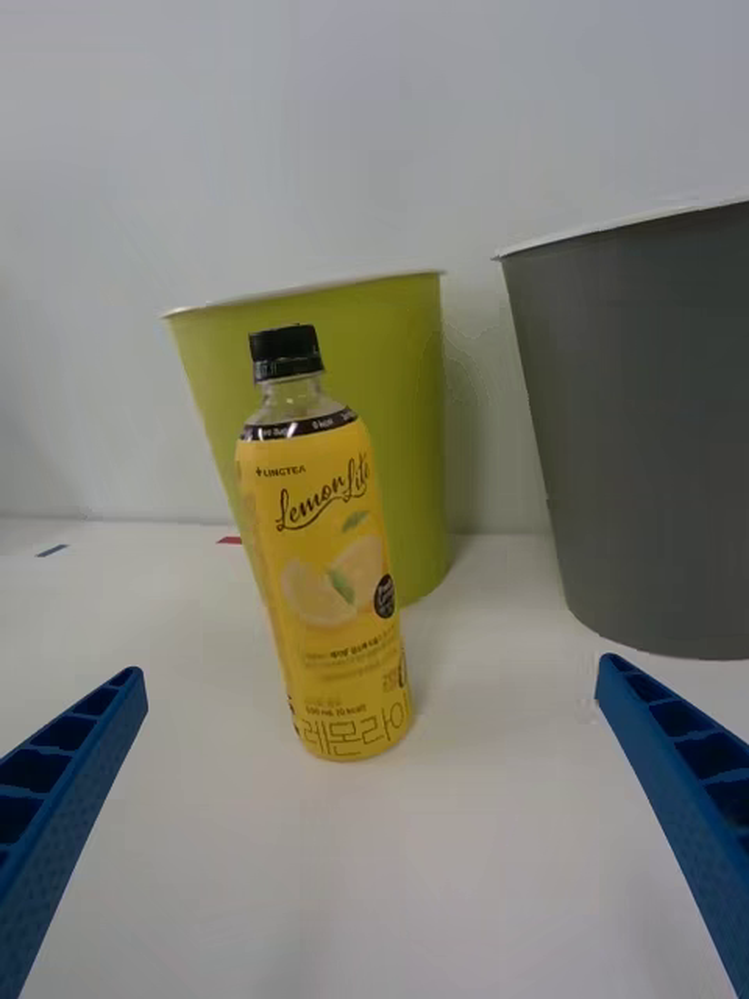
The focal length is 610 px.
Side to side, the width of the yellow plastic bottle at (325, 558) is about 2.4 in.
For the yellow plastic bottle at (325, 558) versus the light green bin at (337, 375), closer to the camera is the yellow plastic bottle.
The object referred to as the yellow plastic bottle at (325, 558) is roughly 8.0 in long.
